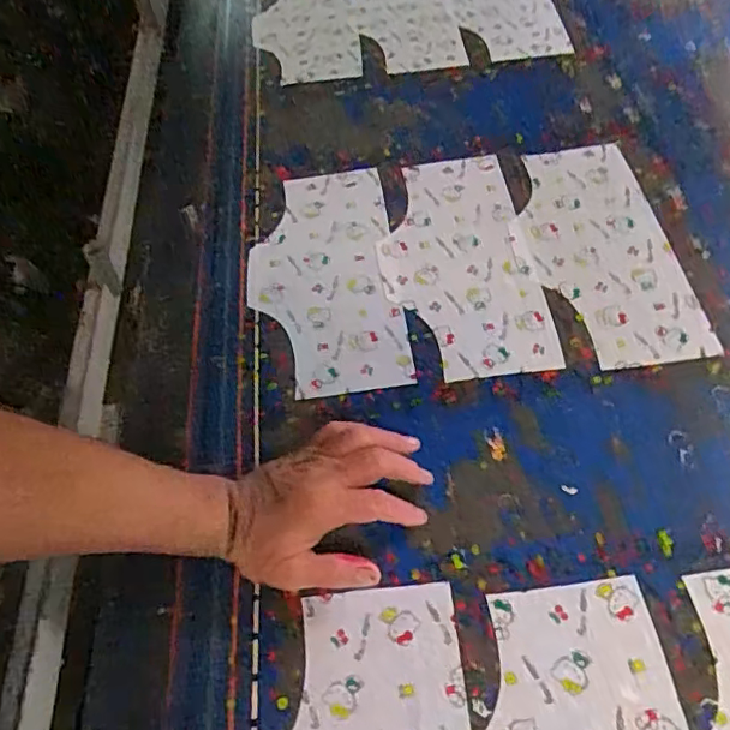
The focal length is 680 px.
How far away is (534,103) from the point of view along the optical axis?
0.905 m

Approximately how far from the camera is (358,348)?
0.665 metres

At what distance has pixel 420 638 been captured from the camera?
1.628 feet

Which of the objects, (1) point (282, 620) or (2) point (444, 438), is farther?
(2) point (444, 438)

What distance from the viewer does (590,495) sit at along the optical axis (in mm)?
548

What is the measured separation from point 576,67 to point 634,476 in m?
0.626

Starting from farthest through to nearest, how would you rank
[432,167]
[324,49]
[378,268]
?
[324,49] > [432,167] > [378,268]

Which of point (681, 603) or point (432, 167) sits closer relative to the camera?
point (681, 603)

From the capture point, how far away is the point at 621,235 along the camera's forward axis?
730mm

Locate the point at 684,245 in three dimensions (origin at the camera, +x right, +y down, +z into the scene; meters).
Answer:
(0.333, -0.124, 0.703)

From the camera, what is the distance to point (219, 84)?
41.08 inches

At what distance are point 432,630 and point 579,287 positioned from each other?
37.2 cm

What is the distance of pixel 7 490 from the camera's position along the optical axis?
416 mm

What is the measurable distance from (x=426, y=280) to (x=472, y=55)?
20.58 inches

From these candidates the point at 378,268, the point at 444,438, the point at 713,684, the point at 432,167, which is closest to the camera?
the point at 713,684

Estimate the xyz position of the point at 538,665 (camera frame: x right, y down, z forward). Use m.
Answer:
(0.122, 0.212, 0.477)

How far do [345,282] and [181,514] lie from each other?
1.060ft

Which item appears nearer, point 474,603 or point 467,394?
point 474,603

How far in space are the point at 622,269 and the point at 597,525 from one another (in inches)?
11.33

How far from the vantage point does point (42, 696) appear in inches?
19.29

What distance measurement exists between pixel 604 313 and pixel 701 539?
0.767 ft

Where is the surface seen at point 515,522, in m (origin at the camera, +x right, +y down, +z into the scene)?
(0.121, 0.126, 0.541)

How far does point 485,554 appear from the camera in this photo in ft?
1.727
